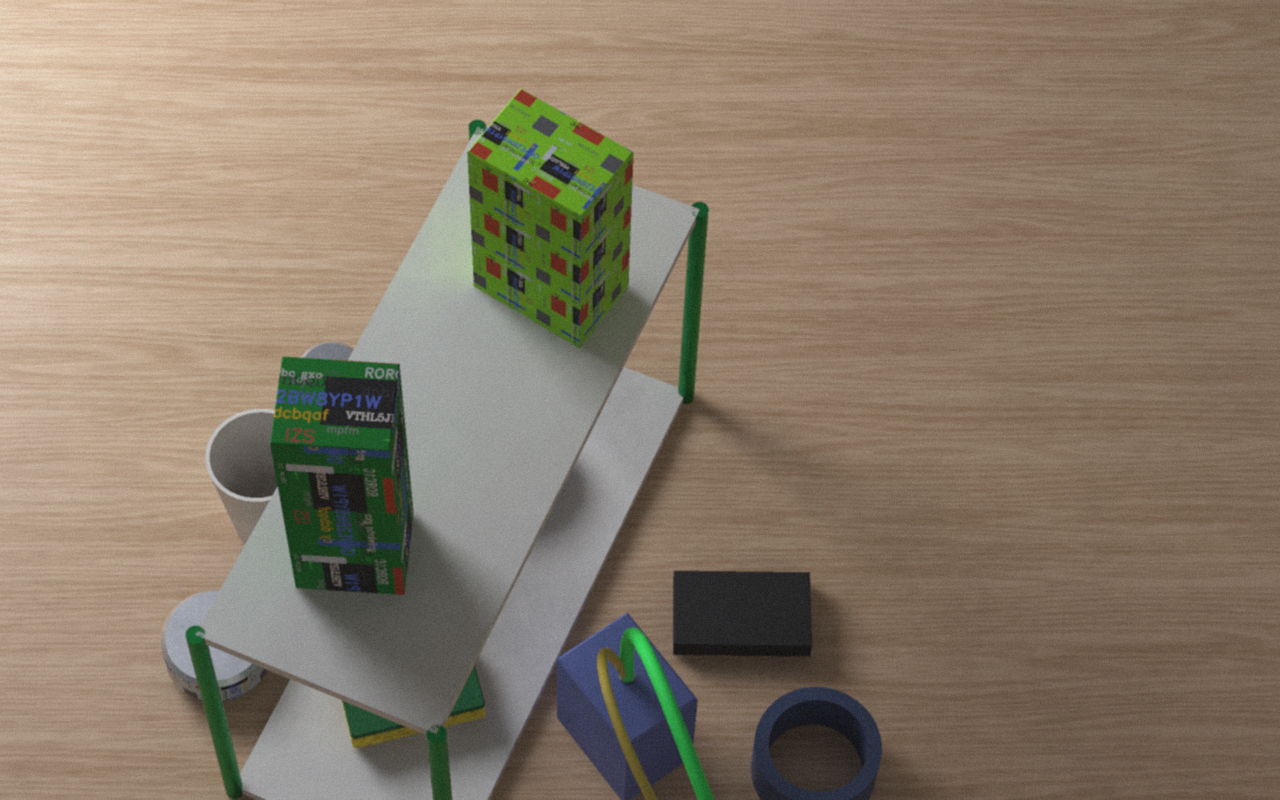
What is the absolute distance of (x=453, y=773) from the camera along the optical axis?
7.555 feet

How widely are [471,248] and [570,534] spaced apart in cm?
30.2

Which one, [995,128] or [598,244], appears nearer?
[598,244]

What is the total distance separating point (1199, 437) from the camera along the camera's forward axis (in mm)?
2476

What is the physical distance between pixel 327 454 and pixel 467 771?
0.483 m

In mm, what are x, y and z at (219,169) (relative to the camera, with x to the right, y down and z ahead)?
(-365, -200, 2585)

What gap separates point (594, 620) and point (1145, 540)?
0.455 meters

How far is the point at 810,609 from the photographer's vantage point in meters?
2.368

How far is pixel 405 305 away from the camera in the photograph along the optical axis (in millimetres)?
2188

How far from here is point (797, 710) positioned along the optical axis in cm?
231.0

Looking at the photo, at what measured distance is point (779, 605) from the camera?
236.9cm

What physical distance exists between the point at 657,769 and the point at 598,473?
271 millimetres

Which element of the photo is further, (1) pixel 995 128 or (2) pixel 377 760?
(1) pixel 995 128

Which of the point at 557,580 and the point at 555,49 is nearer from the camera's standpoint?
the point at 557,580

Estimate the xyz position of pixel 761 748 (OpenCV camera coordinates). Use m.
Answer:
(0.093, 0.267, 2.278)

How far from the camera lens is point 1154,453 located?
8.095 ft

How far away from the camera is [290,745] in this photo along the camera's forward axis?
2.311 metres
